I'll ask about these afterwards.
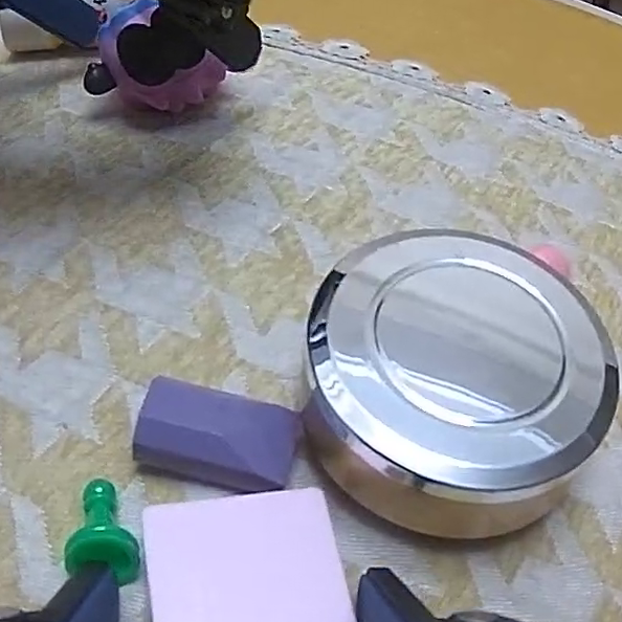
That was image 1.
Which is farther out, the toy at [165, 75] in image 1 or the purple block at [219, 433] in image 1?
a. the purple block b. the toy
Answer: b.
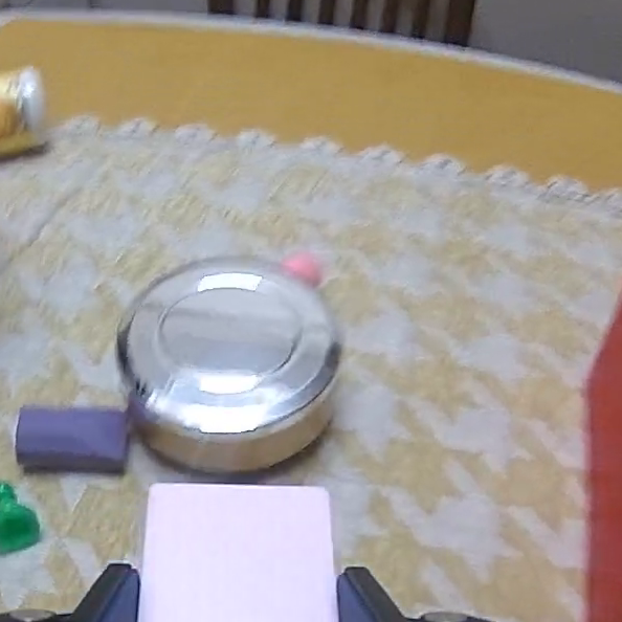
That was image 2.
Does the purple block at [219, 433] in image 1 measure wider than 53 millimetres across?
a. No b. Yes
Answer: a.
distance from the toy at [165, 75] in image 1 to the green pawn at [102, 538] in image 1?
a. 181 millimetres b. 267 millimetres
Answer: a.
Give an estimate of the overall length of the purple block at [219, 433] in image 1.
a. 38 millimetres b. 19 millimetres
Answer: a.
